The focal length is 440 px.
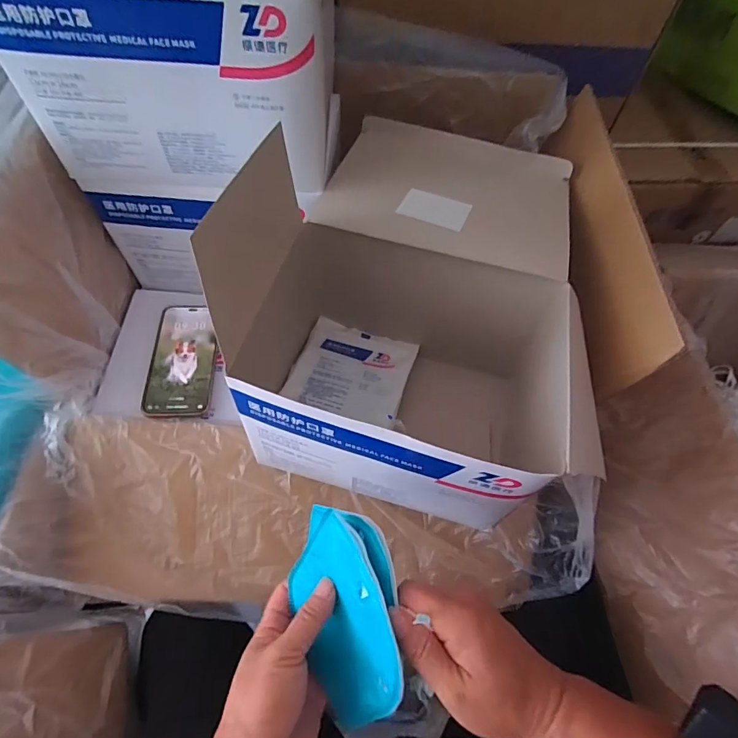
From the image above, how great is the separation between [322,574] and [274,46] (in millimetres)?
402

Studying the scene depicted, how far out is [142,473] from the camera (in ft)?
1.60

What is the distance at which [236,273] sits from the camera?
0.34 metres

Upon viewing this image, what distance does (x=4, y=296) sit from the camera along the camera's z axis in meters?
0.40

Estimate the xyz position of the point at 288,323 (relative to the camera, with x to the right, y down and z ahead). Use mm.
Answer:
(-88, -50, 482)

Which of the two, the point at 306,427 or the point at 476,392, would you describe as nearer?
the point at 306,427

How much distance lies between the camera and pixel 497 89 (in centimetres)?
54.3

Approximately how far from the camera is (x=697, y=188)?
0.76 meters

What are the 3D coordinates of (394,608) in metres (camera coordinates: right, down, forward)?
(0.016, 0.148, 0.273)

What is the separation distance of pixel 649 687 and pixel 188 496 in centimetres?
55.5

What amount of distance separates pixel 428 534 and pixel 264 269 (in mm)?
348

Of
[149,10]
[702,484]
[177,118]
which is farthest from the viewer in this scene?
[702,484]

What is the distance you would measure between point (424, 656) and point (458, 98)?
59.2 cm

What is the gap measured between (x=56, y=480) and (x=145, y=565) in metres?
0.14

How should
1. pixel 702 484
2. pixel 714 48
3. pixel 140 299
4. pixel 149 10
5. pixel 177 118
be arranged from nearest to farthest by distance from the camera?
1. pixel 149 10
2. pixel 177 118
3. pixel 702 484
4. pixel 140 299
5. pixel 714 48

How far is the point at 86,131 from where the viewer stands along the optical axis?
41.1cm

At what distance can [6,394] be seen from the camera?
426 millimetres

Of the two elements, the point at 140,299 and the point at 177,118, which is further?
the point at 140,299

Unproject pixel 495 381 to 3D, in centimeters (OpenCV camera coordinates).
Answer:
(15.0, 1.5, 52.4)

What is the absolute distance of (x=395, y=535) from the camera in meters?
0.51

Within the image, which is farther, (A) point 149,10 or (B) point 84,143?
(B) point 84,143

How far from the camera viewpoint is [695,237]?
880mm

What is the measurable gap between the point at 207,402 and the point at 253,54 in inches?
13.71
